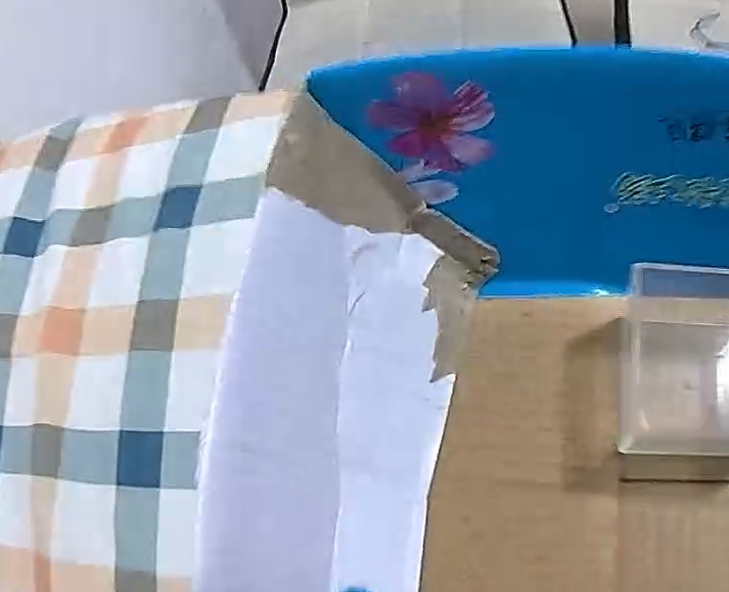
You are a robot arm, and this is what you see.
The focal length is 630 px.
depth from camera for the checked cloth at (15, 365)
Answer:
37.4 centimeters.
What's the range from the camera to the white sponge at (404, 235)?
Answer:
White sponge not found.
